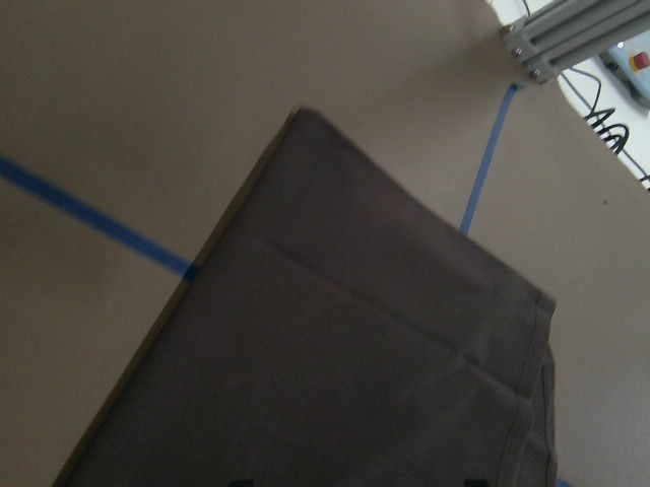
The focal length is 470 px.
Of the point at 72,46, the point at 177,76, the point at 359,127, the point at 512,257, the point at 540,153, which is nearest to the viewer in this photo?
the point at 72,46

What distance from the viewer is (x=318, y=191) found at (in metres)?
0.310

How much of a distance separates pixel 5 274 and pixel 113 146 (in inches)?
3.21

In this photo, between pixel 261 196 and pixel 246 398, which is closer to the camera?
pixel 246 398

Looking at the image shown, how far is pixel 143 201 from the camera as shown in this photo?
0.255 m

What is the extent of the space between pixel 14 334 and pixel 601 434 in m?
0.479

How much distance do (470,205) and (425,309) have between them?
11.2 centimetres

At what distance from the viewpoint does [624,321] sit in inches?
19.48

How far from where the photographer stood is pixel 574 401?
16.75 inches

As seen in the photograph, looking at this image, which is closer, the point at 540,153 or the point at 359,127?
the point at 359,127

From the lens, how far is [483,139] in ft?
1.387

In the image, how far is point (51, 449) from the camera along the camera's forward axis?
22.0cm

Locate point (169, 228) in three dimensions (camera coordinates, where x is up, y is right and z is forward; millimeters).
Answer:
(10, -86, 261)

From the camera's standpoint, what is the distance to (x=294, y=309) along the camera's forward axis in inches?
11.27

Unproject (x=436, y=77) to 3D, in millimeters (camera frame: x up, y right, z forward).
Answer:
(141, 93, 396)

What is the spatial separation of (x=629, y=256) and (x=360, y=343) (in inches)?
15.23

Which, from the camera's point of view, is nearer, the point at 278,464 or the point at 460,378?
the point at 278,464

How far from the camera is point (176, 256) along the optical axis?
0.858ft

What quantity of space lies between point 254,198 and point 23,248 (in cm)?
12.2

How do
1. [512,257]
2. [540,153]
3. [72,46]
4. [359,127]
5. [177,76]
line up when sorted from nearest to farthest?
[72,46] < [177,76] < [359,127] < [512,257] < [540,153]

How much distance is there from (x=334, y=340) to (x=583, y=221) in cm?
33.3

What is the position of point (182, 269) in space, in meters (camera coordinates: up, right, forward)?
(-0.013, -0.080, 0.263)

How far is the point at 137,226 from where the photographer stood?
0.826 ft
